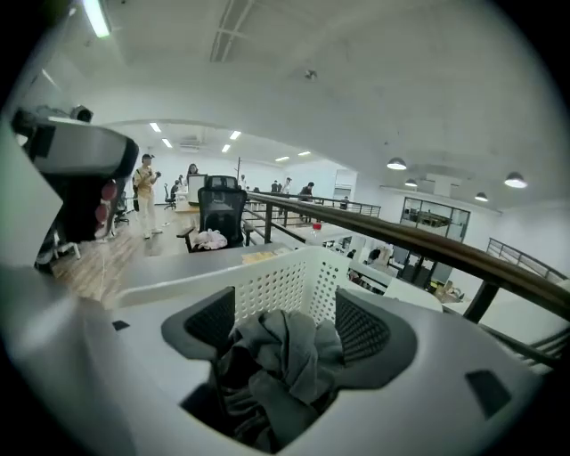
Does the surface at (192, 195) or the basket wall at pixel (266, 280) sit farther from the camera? The surface at (192, 195).
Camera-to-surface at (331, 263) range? Roughly 27.3 centimeters.
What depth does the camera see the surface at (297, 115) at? Roughly 238.5 centimeters.
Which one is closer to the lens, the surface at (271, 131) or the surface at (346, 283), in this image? The surface at (346, 283).
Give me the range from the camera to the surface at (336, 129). Roughly 294.4 centimeters.
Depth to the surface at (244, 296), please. Roughly 19.2 centimeters.
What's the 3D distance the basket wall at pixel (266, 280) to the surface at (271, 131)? Roughly 292.3 centimeters.
